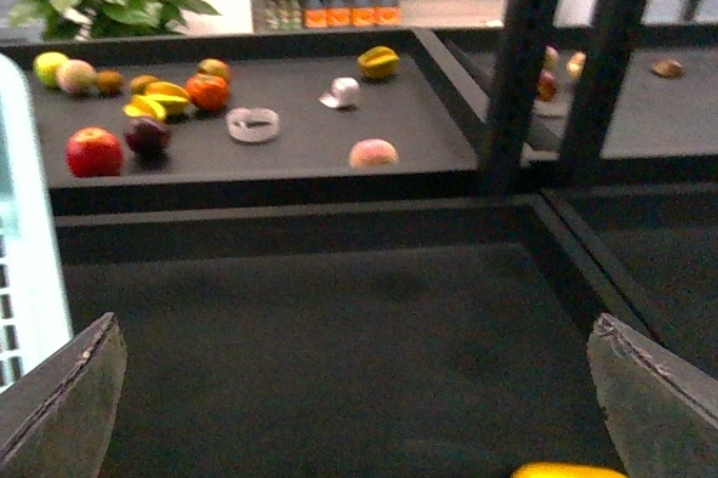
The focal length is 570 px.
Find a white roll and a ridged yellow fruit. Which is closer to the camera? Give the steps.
White roll: at (252, 125), depth ≈ 114.8 cm
Ridged yellow fruit: at (379, 62), depth ≈ 133.5 cm
Comparison: 114.8 < 133.5
Closer: white roll
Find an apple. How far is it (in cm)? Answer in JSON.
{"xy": [93, 150], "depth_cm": 98.3}
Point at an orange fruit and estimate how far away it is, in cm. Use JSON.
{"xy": [206, 90], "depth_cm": 121.3}
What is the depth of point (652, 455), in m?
0.082
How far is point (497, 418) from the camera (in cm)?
57.7
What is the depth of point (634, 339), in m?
0.087
